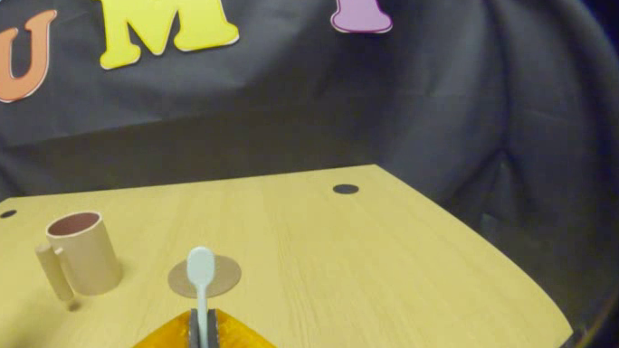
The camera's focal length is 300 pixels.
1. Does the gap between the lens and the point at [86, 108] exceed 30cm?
yes
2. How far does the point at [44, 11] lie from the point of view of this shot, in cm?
It's 44.7cm away.
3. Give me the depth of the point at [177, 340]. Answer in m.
It's about 0.093m away.
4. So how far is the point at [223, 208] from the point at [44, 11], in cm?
Best guess: 85.8cm.
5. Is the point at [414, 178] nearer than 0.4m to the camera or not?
no
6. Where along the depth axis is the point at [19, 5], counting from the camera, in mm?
Maybe 411mm.
